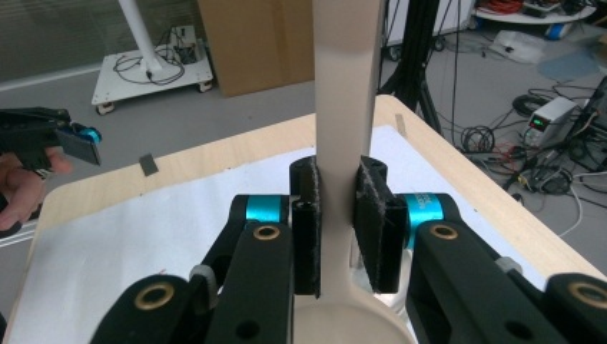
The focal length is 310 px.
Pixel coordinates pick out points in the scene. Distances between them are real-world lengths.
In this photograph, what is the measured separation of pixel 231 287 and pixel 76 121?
2.13m

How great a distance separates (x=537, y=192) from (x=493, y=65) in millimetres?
1142

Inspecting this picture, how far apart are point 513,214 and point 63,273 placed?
532mm

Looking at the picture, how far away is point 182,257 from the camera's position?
0.35 meters

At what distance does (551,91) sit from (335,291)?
7.270 ft

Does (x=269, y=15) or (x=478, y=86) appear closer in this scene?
(x=269, y=15)

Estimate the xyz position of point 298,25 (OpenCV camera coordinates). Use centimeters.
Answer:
(-2.6, -79.3, 168.3)

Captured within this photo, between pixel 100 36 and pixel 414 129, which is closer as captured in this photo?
pixel 414 129

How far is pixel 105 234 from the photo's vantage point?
379mm

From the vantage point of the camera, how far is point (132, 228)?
15.07 inches

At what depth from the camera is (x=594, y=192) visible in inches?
47.79

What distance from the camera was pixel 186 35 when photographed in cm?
200.3

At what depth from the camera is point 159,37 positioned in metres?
2.11

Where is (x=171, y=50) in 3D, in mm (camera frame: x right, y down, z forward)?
(-888, -809, 2080)

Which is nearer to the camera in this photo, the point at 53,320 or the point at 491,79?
the point at 53,320

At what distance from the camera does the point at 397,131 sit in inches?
20.16

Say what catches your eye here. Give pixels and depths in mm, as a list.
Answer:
- spatula (347,86): 86 mm

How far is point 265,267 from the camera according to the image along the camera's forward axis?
0.06m
